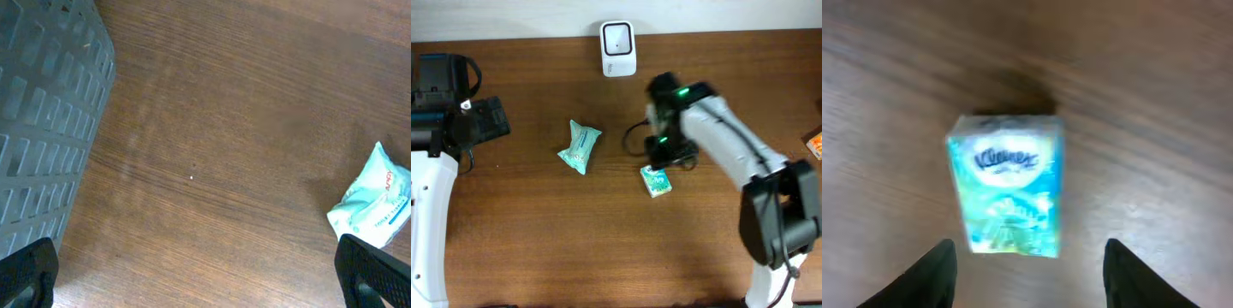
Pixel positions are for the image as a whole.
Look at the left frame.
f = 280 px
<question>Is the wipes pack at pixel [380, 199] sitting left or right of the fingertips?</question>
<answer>Hmm, right.</answer>
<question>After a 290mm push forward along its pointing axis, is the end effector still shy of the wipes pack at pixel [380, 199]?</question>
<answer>No.</answer>
